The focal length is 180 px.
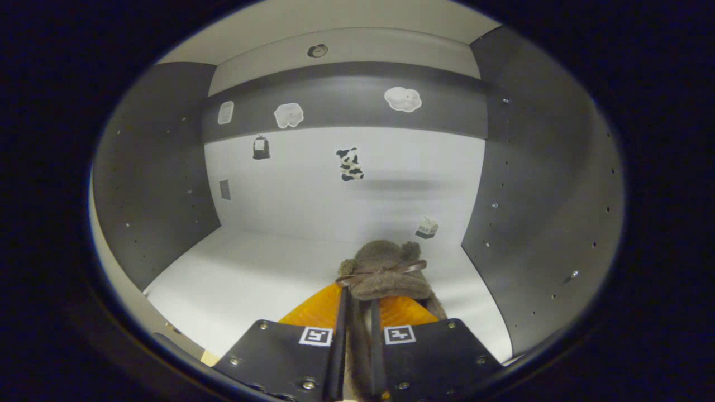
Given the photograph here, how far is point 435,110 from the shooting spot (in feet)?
0.65

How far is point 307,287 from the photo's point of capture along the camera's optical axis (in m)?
0.19

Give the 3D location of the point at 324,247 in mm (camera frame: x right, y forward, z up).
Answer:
(-56, 280, -78)

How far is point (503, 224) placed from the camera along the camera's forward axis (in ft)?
0.56

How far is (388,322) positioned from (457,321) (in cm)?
3.8

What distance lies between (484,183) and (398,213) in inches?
5.77

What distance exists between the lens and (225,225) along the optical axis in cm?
31.7

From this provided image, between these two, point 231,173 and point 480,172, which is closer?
point 480,172

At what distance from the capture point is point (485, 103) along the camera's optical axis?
0.575 ft

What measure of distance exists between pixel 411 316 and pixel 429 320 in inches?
0.45

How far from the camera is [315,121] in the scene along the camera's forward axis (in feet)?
0.72

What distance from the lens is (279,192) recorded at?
27.2 cm

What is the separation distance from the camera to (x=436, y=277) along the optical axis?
0.691 ft

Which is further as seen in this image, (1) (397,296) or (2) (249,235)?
(2) (249,235)

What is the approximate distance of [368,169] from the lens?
0.805ft

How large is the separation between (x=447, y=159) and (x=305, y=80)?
0.807ft

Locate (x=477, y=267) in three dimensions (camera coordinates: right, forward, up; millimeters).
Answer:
(180, 213, -108)

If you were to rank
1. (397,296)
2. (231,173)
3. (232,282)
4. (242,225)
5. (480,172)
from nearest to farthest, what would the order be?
1. (397,296)
2. (232,282)
3. (480,172)
4. (231,173)
5. (242,225)

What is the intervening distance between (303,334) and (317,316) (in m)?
0.03

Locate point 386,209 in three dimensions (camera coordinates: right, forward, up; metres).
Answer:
(0.042, 0.269, -0.007)

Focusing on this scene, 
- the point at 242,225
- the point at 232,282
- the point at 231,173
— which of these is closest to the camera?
the point at 232,282

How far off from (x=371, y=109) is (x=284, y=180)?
0.575 ft

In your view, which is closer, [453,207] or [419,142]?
[419,142]
